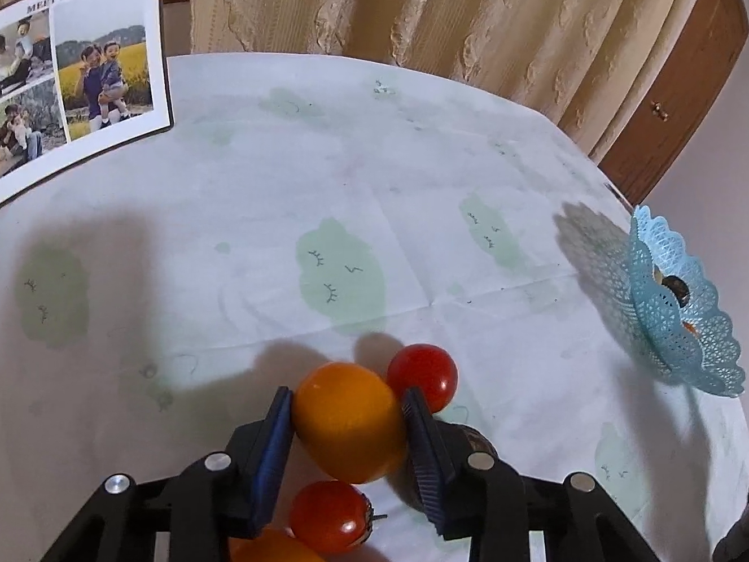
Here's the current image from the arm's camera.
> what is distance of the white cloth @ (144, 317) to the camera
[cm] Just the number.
13.5
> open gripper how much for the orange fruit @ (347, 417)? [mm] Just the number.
33
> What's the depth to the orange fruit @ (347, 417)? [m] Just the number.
0.102
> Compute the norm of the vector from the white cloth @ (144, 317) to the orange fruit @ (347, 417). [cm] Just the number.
10.1
